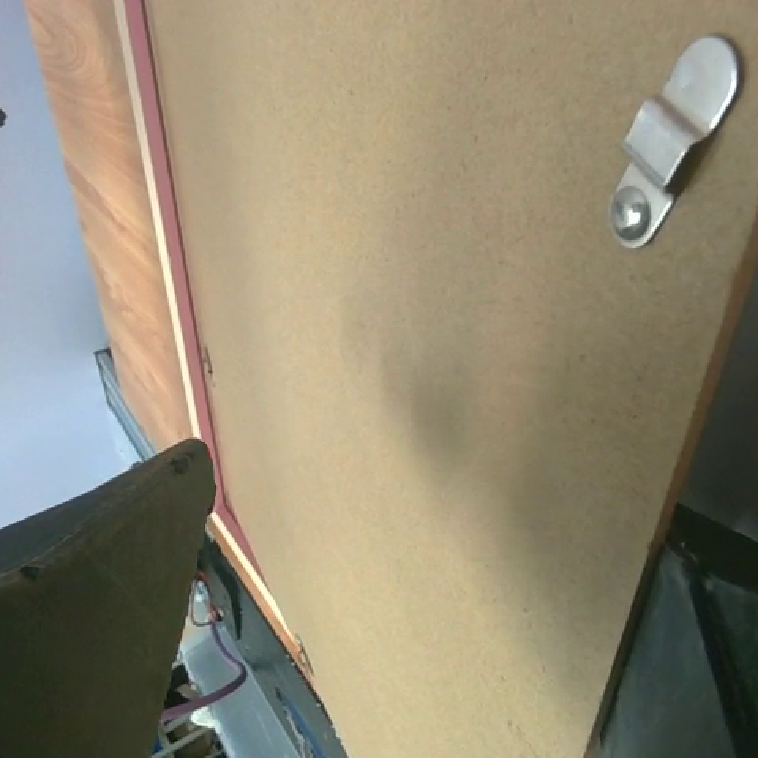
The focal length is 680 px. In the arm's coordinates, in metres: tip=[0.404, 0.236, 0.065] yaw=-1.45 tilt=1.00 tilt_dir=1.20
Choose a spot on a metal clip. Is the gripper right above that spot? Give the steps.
Metal clip: at (678, 119)
Spot straight below the gripper: (442, 430)
Gap right in the picture ≈ 0.054 m
Gap up in the picture ≈ 0.074 m
Picture right, in the arm's axes = (cos(yaw), sin(yaw)) = (cos(-1.45), sin(-1.45)) = (0.121, -0.993)
Picture up, in the arm's axes = (-sin(yaw), cos(yaw)) = (0.993, 0.121)
Move = gap right · picture right + gap up · picture up = 0.054 · (0.121, -0.993) + 0.074 · (0.993, 0.121) = (0.080, -0.045) m
Goal = tip + move = (0.404, 0.236) + (0.080, -0.045) = (0.484, 0.191) m
Length of the move = √(0.080² + (-0.045)²) = 0.092 m
Lined up (within 0.02 m)? 0.092 ≥ 0.02, so no
